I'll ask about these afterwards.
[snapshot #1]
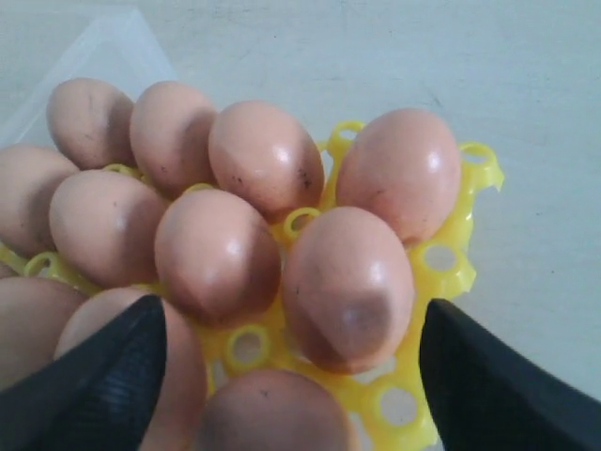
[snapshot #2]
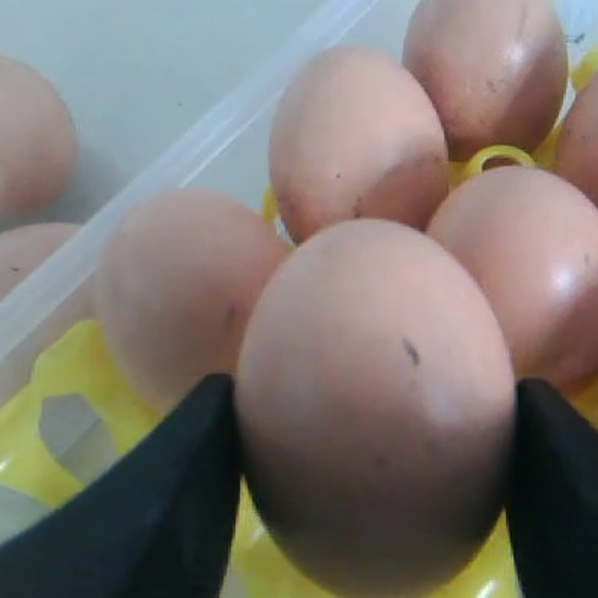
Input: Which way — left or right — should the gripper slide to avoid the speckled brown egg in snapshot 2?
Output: left
